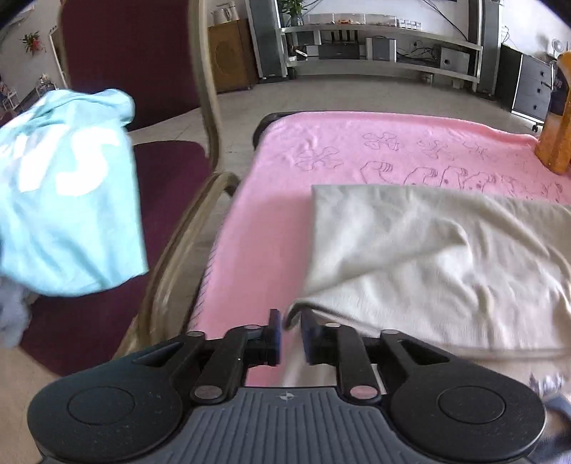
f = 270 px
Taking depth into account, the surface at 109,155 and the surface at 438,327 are 11.9 in apart.
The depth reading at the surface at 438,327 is 6.6 in.
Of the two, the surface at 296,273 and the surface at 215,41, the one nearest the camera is the surface at 296,273.
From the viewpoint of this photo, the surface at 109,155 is 7.3 in away.
